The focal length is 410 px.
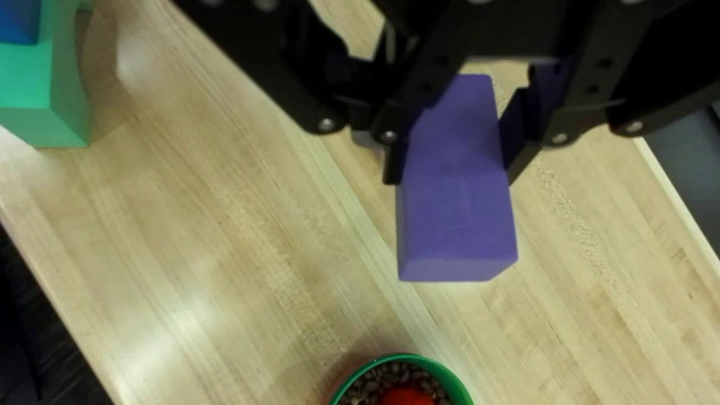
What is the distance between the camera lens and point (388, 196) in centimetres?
33.5

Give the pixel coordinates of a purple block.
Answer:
(456, 219)
